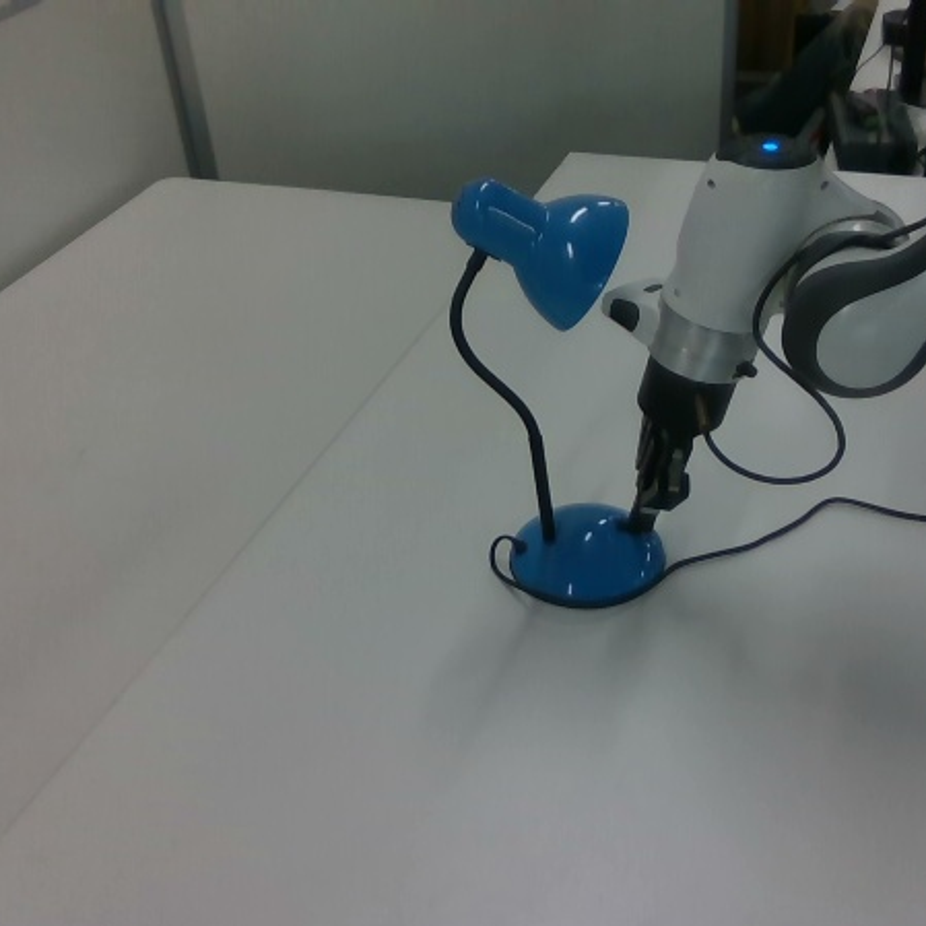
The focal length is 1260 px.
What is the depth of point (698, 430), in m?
1.012
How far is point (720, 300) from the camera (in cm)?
93.5
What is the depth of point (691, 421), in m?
1.005
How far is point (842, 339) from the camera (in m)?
0.843
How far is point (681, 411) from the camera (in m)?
1.001
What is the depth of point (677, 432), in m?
1.012
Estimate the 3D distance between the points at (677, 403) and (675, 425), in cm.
2.1
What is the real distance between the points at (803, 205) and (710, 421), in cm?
19.2
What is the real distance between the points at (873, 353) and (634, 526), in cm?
32.2
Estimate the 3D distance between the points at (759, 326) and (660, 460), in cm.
14.0
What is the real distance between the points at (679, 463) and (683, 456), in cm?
0.6
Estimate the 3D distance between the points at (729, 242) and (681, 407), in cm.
14.8
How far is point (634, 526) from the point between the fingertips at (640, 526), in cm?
1.2
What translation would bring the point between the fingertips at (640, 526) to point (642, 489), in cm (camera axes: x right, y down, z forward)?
-0.3, -3.3, -4.3
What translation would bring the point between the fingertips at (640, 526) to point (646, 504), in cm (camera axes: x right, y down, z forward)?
-0.2, -2.1, -6.4
